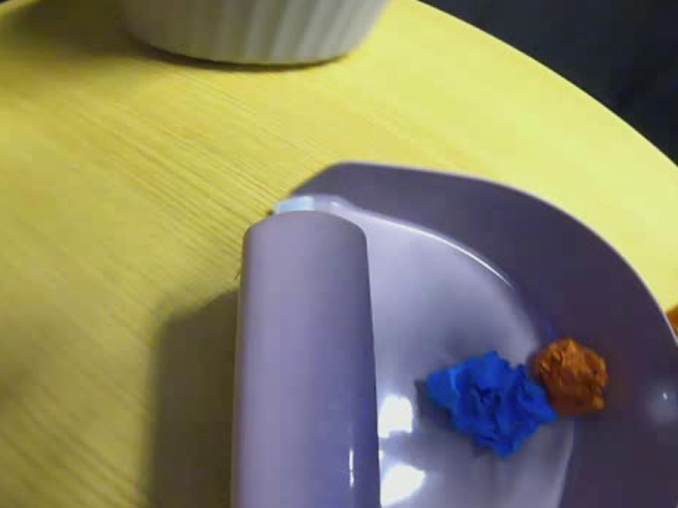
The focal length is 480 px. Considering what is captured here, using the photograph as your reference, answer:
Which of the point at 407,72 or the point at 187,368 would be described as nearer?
the point at 187,368

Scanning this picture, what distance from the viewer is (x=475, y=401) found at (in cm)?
17.9

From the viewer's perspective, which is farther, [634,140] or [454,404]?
[634,140]

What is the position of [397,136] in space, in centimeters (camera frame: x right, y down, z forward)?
(3.6, -8.5, 28.6)

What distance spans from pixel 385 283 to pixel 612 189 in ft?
0.845

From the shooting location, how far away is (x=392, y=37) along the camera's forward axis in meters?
0.372

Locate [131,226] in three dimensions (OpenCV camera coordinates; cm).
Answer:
(-9.0, -1.8, 19.5)

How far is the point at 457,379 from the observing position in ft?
0.600

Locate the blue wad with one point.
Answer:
(488, 399)

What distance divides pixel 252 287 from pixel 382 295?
0.276 feet

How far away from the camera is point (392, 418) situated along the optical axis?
177mm

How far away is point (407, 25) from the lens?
0.398 meters

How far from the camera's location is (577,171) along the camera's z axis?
333 millimetres

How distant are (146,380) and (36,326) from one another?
0.053 meters

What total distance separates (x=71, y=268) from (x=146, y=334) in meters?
0.048

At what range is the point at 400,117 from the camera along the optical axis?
0.300 metres

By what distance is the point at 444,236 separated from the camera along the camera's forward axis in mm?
224

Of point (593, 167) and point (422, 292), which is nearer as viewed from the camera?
point (422, 292)
